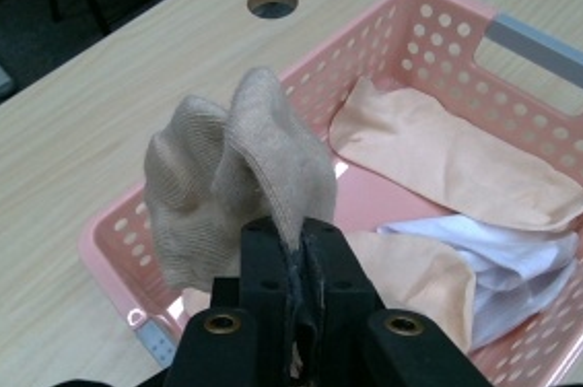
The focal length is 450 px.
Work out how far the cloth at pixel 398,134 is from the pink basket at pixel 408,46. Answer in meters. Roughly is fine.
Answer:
0.07 m
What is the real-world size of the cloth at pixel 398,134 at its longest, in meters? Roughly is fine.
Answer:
0.17 m
